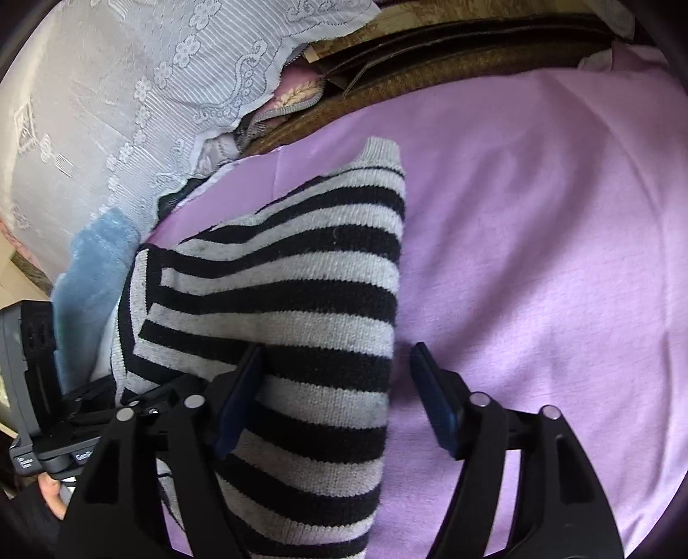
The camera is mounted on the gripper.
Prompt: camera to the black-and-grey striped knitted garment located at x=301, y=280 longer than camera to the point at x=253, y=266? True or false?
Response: false

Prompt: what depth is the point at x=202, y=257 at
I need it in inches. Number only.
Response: 7.0

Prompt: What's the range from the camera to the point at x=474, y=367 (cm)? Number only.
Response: 9.9

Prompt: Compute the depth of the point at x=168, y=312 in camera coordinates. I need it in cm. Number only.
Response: 15.8

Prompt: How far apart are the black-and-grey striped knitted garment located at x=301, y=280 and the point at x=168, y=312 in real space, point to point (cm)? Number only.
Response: 11.3

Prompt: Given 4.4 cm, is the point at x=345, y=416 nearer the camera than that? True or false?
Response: false

